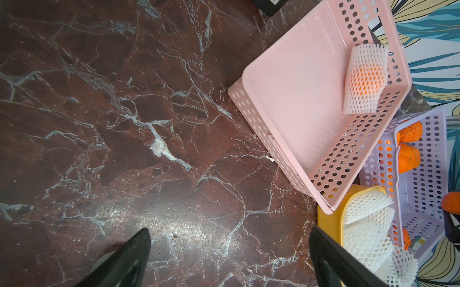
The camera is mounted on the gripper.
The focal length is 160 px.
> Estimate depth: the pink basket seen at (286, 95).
31.7cm.
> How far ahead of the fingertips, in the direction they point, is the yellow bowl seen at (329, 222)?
16.1cm.
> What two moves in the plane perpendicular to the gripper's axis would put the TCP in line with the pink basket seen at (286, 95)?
Right by 11.3cm, then up by 2.4cm.
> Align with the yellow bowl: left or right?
Right.
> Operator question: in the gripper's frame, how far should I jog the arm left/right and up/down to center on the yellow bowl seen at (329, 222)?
Right by 20.5cm, then down by 19.6cm.
